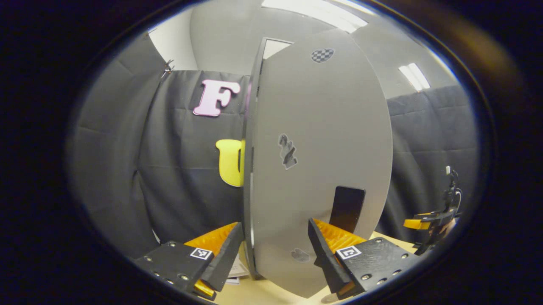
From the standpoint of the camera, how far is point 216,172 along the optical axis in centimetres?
73.5

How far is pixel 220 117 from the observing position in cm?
75.7

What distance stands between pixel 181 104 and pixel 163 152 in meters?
0.352

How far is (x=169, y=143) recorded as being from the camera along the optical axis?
0.630 metres

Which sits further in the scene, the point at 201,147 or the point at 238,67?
the point at 238,67

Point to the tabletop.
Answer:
(271,292)

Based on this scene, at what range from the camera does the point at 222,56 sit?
1.391 meters

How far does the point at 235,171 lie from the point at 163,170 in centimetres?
45.4

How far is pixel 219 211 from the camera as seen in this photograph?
0.727 metres

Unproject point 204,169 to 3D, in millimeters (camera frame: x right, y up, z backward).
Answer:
(-387, -98, -712)

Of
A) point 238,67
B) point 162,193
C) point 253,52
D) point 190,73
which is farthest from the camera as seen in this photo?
point 238,67

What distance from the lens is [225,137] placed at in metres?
0.764

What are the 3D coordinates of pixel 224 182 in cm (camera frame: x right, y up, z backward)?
(-27.8, -18.8, -75.0)

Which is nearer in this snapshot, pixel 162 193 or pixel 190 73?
pixel 162 193

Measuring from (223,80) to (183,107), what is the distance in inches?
13.88

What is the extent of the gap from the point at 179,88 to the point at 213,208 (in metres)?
0.921

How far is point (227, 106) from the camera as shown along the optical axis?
2.538 feet

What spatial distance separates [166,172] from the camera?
2.012 feet
